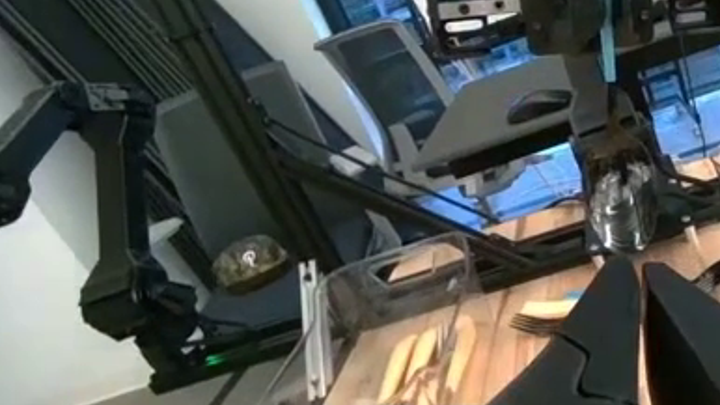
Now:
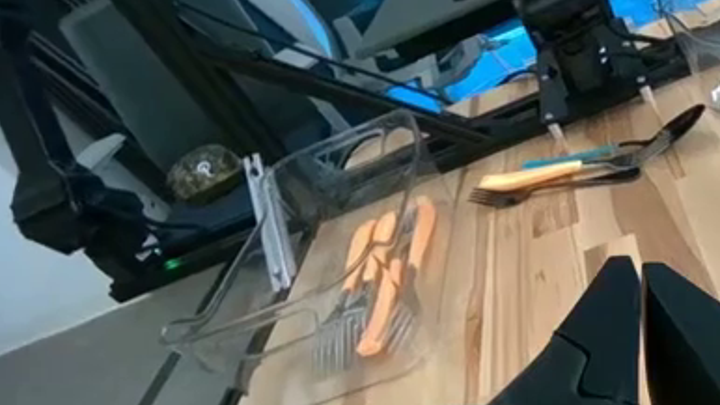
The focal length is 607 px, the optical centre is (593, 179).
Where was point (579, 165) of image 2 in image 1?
hidden
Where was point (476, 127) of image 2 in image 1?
[522, 252]
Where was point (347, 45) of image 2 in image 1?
[400, 151]
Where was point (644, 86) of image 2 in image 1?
[688, 226]
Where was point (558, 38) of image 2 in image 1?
[608, 172]
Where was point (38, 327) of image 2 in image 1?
[57, 401]
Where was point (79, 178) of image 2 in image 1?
[148, 269]
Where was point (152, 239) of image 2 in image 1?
[198, 334]
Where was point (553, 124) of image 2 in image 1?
[597, 255]
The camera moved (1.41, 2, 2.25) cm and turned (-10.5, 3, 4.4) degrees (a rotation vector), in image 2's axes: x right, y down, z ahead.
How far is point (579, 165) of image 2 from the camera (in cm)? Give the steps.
Match in image 1: hidden, so can't triangulate
Estimated depth ≈ 57.8 cm
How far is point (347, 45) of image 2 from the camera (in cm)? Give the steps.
Match in image 1: (400, 151)
Lens distortion: small
Corrected for the turn = (400, 151) rotated by (10.5, -3, -4.4) degrees = (353, 53)
Disparity in y = 53 - 45 = 8 px, too small to triangulate
Estimated depth ≈ 221.6 cm
